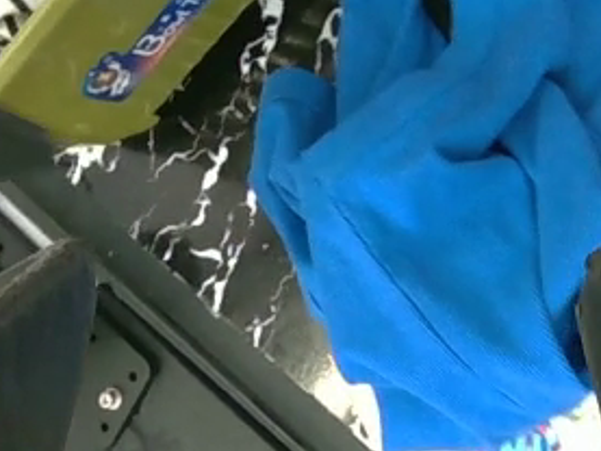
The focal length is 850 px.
farther item, the spot at [435, 339] vs the spot at [196, 157]	spot at [196, 157]
measured depth of the spot at [176, 139] (centimeters)	53.8
depth to the spot at [142, 246] (centimeters)	55.3
camera range to the spot at [458, 83] (centimeters)	37.8
